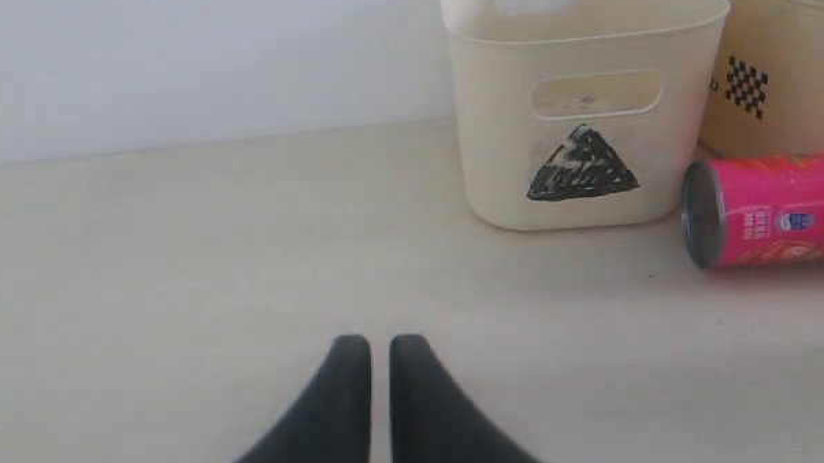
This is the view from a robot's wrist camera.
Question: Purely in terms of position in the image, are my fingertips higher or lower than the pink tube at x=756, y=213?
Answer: lower

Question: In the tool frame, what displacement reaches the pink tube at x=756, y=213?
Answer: right 19.8 cm, down 4.9 cm, forward 24.2 cm

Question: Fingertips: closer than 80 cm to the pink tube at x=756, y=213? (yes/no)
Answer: yes

